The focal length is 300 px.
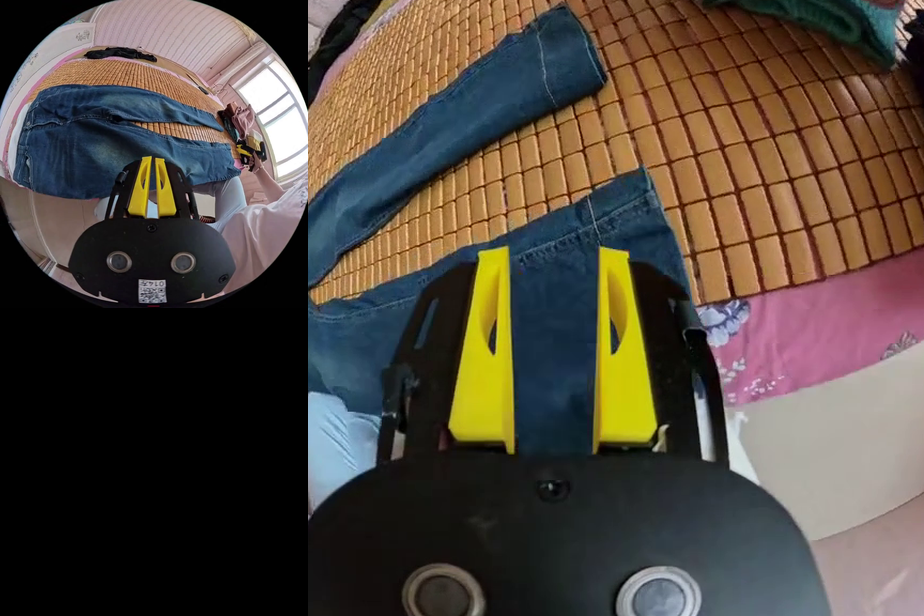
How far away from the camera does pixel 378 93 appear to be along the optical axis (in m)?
0.350

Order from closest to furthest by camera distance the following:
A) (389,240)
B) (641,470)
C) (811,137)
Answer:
(641,470), (811,137), (389,240)

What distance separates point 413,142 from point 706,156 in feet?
1.213

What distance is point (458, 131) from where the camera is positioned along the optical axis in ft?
0.847

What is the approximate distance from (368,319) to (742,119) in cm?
49.3

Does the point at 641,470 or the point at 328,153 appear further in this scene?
the point at 328,153

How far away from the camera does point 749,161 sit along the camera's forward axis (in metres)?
0.207

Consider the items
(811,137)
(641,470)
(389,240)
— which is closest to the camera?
(641,470)

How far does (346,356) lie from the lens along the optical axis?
32.7 cm

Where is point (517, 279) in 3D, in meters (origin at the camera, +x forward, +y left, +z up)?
(0.250, 0.085, 0.023)

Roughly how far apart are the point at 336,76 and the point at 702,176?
1.058 m

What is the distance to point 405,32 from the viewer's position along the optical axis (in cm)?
33.5

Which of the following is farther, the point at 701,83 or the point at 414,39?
the point at 414,39

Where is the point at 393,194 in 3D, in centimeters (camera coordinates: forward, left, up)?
(29.3, 28.3, 13.8)

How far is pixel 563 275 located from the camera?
24.0 cm

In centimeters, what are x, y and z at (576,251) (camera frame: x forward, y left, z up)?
(23.3, 3.1, 4.4)

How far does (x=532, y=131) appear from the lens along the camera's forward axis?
0.255 m

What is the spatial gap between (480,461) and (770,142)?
0.262 meters

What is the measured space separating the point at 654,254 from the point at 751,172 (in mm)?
100

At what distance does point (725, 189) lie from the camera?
213 mm

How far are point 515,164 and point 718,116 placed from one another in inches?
7.72

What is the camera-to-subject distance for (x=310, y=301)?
375 mm

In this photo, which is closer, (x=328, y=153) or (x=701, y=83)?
(x=701, y=83)
